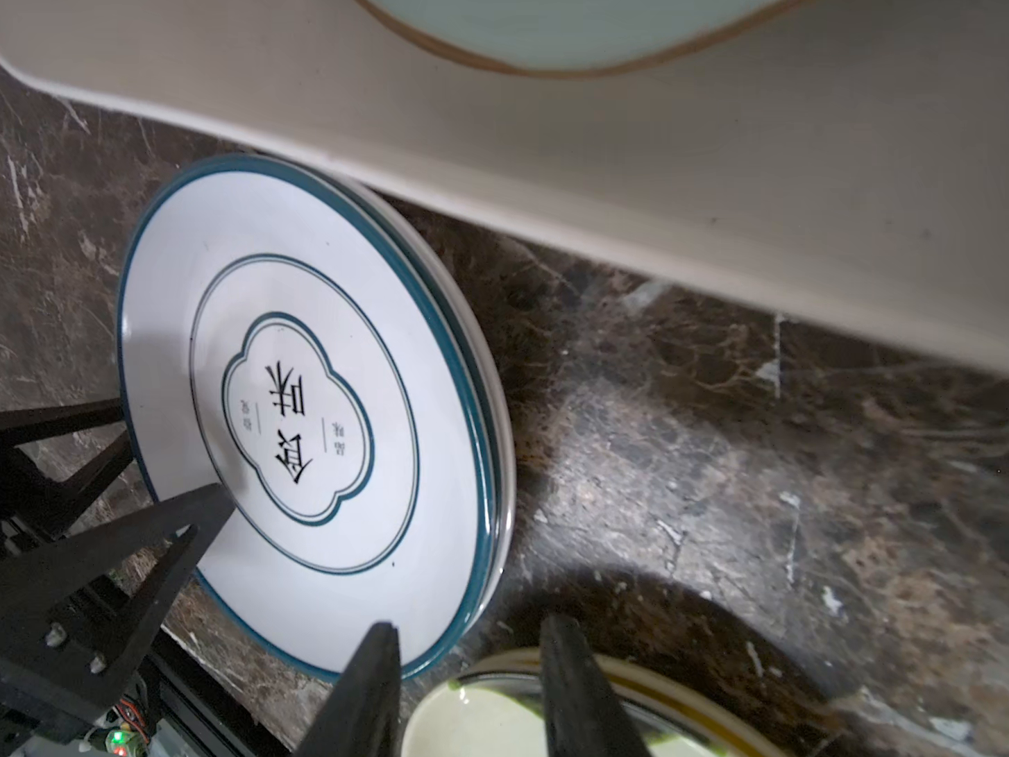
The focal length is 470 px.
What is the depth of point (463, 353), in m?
0.125
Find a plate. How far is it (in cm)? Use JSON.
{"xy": [302, 389], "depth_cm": 17.2}
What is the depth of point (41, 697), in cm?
14.9
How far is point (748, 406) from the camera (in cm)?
11.9
